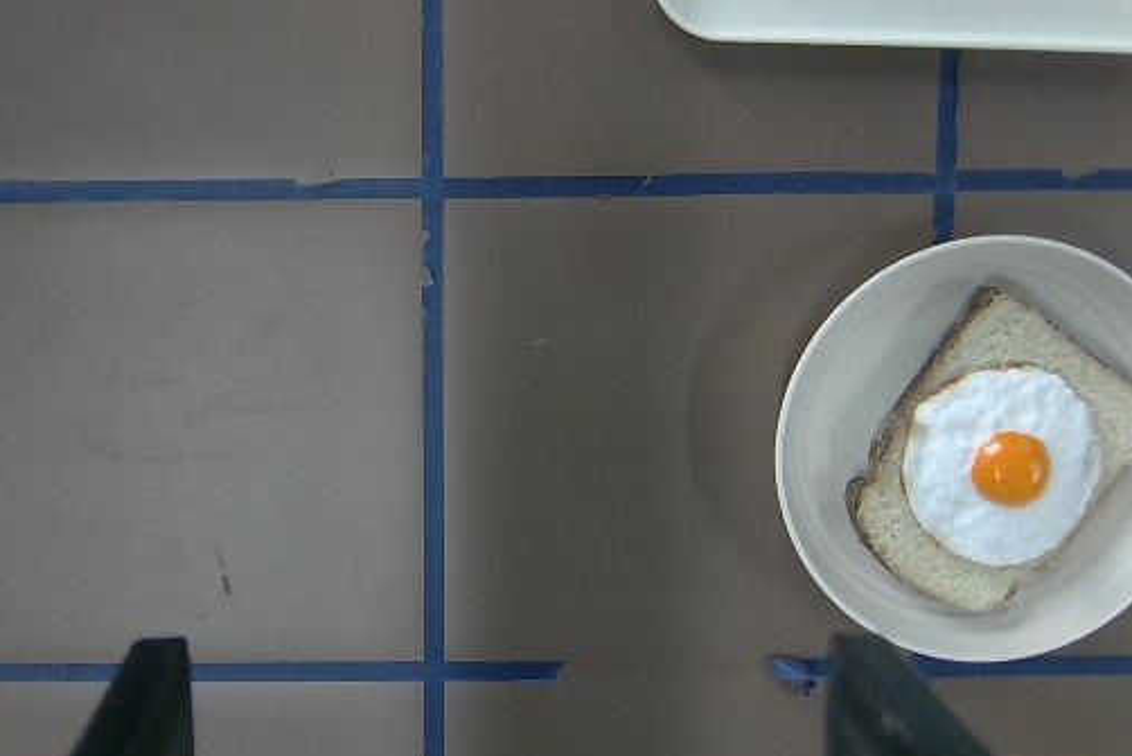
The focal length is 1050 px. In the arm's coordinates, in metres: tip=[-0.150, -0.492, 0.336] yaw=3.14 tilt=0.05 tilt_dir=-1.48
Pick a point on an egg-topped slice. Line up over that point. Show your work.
Egg-topped slice: pixel (1002, 454)
Spot straight below the gripper: (454, 366)
Gap right in the image ≈ 0.244 m
Gap up in the image ≈ -0.043 m
Image right, in the arm's axes = (cos(yaw), sin(yaw)) = (cos(3.14), sin(3.14)) = (-1.000, 0.002)
Image up, in the arm's axes = (-sin(yaw), cos(yaw)) = (-0.002, -1.000)
Move = gap right × image right + gap up × image up = 0.244 × (-1.000, 0.002) + (-0.043) × (-0.002, -1.000) = (-0.244, 0.043) m
Goal = tip + move = (-0.150, -0.492) + (-0.244, 0.043) = (-0.394, -0.449) m
Distance to move = √((-0.244)² + 0.043²) = 0.248 m
Lined up before the move (within 0.02 m)? 0.248 ≥ 0.02, so no
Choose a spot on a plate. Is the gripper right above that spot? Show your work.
Plate: pixel (880, 335)
Spot straight below the gripper: (454, 366)
Gap right in the image ≈ 0.199 m
Gap up in the image ≈ 0.010 m
Image right, in the arm's axes = (cos(yaw), sin(yaw)) = (cos(3.14), sin(3.14)) = (-1.000, 0.002)
Image up, in the arm's axes = (-sin(yaw), cos(yaw)) = (-0.002, -1.000)
Move = gap right × image right + gap up × image up = 0.199 × (-1.000, 0.002) + 0.010 × (-0.002, -1.000) = (-0.199, -0.010) m
Goal = tip + move = (-0.150, -0.492) + (-0.199, -0.010) = (-0.349, -0.502) m
Distance to move = √((-0.199)² + (-0.010)²) = 0.199 m
Lined up (within 0.02 m)? 0.199 ≥ 0.02, so no
